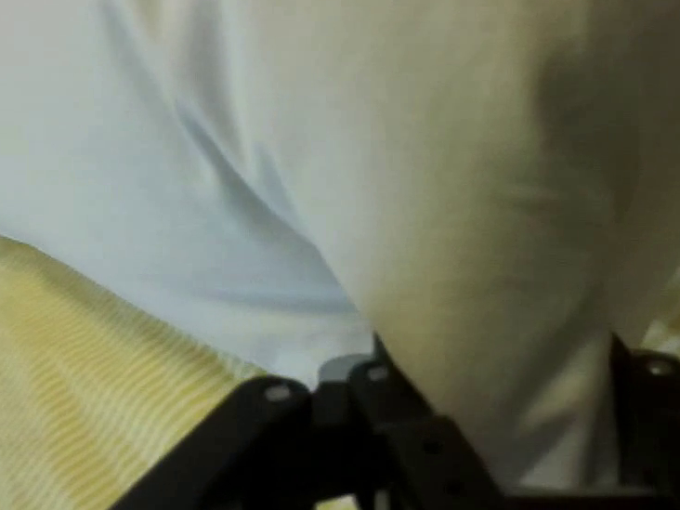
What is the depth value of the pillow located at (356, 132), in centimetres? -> 12.3
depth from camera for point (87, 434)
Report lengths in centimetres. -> 37.1
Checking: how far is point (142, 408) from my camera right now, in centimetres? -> 34.6
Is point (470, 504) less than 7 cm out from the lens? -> no
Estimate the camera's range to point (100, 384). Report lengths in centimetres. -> 37.9
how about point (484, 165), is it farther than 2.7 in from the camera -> yes
